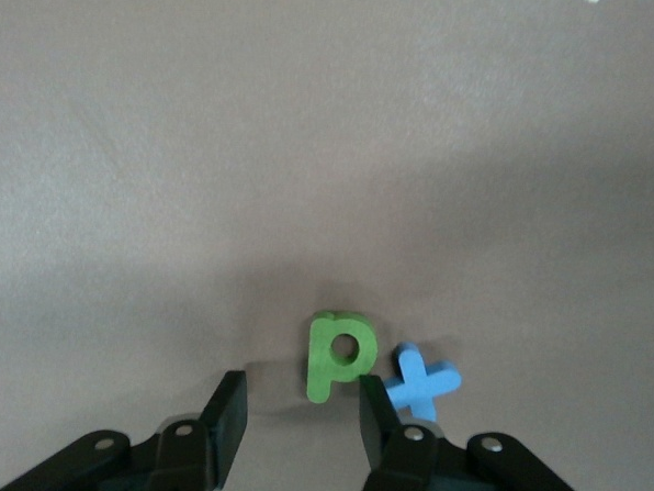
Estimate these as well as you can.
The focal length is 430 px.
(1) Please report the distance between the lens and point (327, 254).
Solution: 15.5 cm
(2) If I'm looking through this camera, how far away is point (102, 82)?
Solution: 14.9 cm
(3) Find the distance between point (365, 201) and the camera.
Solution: 15.2 cm
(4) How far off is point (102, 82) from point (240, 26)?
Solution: 5.2 cm
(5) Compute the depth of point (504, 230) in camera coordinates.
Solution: 15.2 cm
